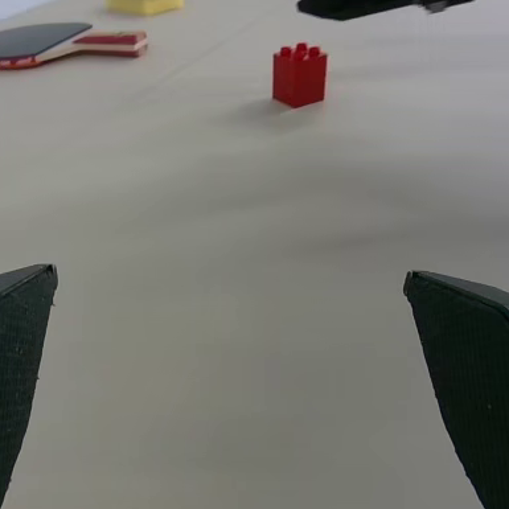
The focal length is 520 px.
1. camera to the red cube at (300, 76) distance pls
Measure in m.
It's 0.405 m away.
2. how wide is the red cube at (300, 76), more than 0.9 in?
yes
